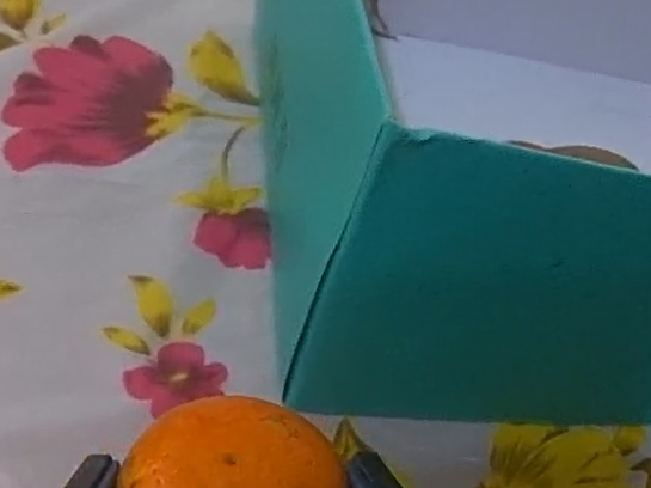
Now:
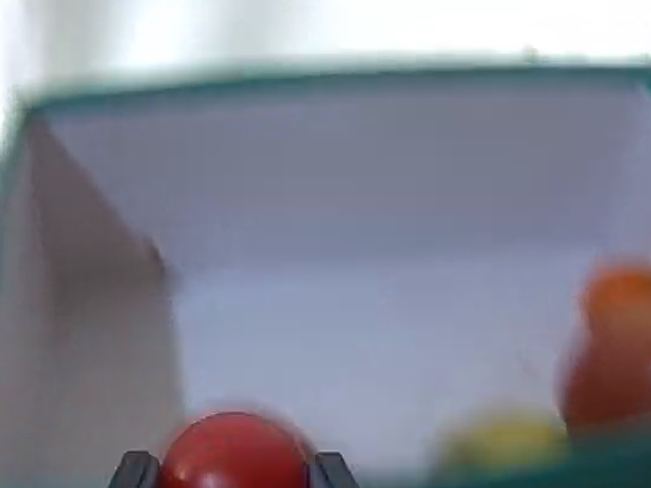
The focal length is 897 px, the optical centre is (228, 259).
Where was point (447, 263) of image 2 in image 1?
[630, 87]
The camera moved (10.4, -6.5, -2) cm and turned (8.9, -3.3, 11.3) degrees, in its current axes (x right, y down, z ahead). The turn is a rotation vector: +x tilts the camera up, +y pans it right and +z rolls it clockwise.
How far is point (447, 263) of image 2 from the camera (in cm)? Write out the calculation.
Match in image 1: (630, 87)
Lens distortion: too large to triangulate
Depth by eye ≈ 43.2 cm
